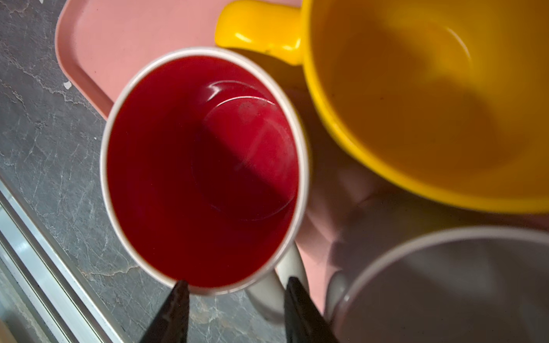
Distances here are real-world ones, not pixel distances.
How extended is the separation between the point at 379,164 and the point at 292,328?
0.172 ft

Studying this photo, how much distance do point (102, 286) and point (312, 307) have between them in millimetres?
207

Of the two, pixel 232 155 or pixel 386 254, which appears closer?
pixel 386 254

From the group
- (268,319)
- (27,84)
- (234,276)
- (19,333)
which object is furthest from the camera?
(19,333)

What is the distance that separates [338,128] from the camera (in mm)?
66

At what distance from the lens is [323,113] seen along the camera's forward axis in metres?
0.066

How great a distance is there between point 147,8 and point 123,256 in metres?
0.182

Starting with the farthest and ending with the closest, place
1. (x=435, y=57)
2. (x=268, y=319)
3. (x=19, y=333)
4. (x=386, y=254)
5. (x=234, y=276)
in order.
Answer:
(x=19, y=333), (x=268, y=319), (x=435, y=57), (x=234, y=276), (x=386, y=254)

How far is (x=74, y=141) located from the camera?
19.9 centimetres

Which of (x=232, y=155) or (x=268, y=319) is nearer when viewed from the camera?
(x=232, y=155)

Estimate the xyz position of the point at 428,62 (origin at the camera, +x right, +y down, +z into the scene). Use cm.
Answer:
(7.5, -5.2, 14.0)

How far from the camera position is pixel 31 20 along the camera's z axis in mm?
196

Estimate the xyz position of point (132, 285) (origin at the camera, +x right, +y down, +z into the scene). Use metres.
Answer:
(-0.115, 0.085, 0.202)

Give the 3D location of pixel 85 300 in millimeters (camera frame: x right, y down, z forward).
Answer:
(-163, 105, 212)

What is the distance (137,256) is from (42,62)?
221 millimetres

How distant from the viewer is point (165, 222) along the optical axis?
12.1 centimetres

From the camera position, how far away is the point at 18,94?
0.677ft

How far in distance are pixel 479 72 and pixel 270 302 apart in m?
0.163

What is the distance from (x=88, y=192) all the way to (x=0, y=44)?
0.556 ft

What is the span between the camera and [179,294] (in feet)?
0.275

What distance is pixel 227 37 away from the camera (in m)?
0.085

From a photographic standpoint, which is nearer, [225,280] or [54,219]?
[225,280]

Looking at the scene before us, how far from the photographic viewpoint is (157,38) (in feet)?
0.569
